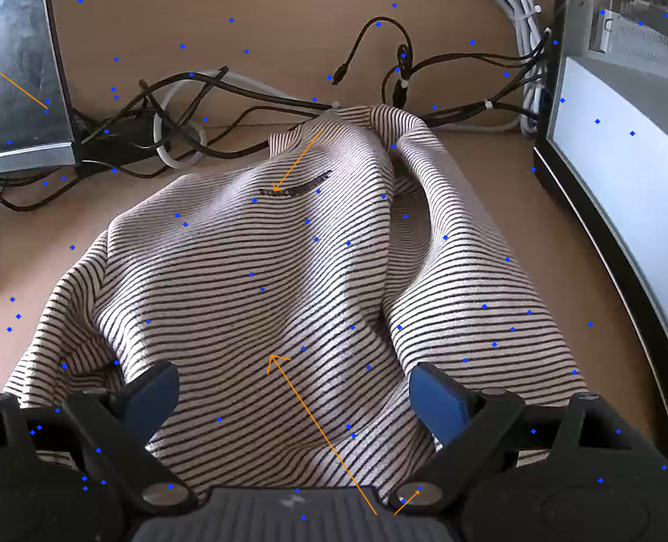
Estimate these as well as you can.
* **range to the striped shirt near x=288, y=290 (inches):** 8.8
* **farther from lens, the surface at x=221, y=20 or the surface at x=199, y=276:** surface at x=221, y=20
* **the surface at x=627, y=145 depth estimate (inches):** 9.2
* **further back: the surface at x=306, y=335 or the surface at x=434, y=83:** surface at x=434, y=83
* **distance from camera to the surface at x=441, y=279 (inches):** 8.0
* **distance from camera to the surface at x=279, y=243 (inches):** 9.7
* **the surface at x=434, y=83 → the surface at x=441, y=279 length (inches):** 10.6
